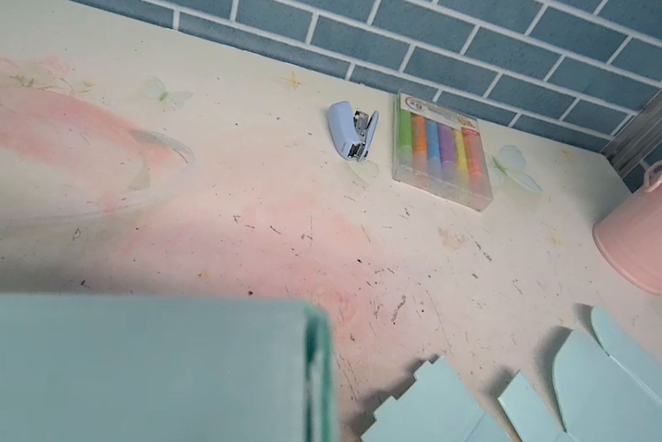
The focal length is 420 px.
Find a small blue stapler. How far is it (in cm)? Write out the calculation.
Pixel: (354, 126)
Edge pixels: (329, 123), (372, 139)
Size in the image = sqrt((372 - 329)**2 + (139 - 123)**2) = 46 px
Physical size ~ 4.4 cm
Distance = focal length * physical size / size in the image = 420 * 4.4 / 46 = 40.2 cm
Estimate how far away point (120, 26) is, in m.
0.442
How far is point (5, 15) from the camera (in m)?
0.396
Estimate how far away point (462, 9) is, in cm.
49.3
